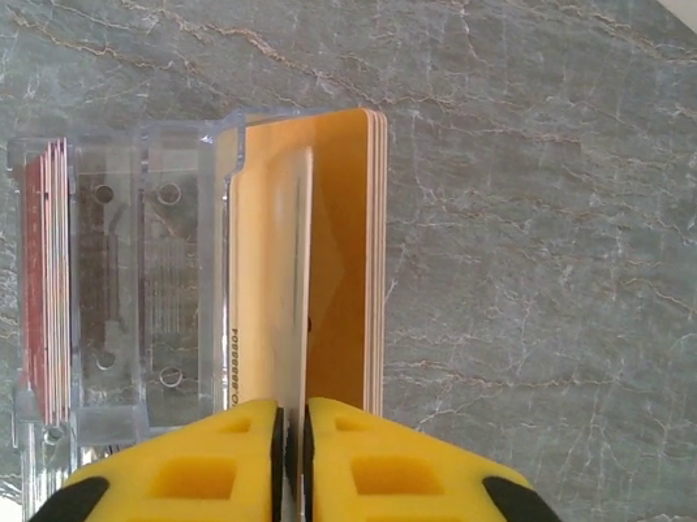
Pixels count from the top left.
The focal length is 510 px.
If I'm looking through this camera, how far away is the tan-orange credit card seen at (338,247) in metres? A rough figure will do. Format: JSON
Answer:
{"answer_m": 0.11}
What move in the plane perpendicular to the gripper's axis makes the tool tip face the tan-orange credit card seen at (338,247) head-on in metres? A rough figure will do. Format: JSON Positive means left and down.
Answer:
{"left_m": -0.01, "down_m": -0.02}
